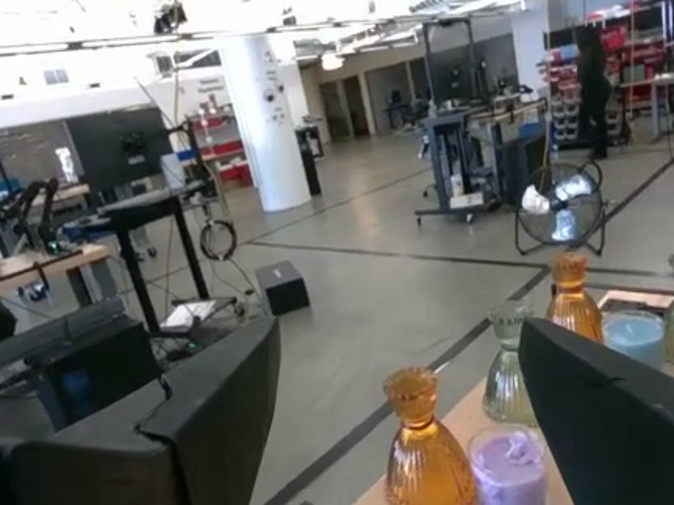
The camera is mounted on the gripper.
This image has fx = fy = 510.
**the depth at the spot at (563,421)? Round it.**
About 3 inches.

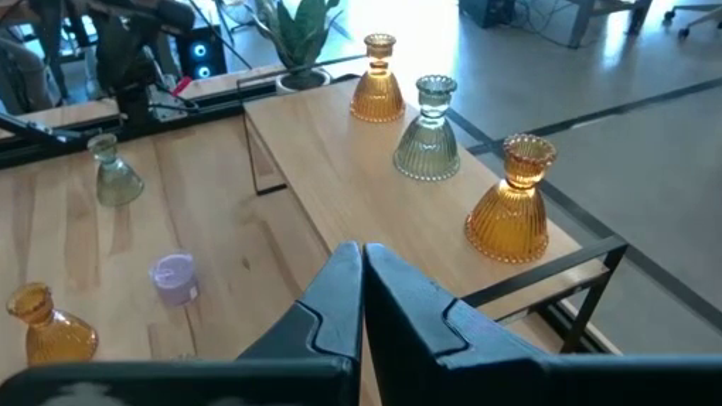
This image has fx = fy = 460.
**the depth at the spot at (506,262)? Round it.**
About 15 inches.

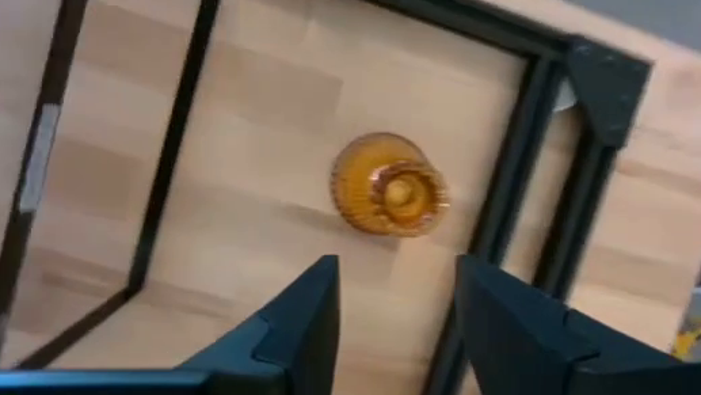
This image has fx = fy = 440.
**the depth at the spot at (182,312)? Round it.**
About 12 inches.

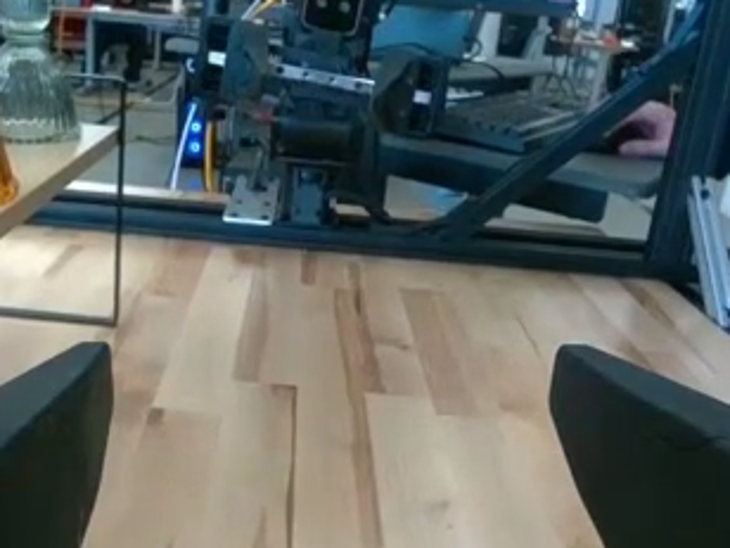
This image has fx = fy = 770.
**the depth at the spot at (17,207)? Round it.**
About 15 inches.

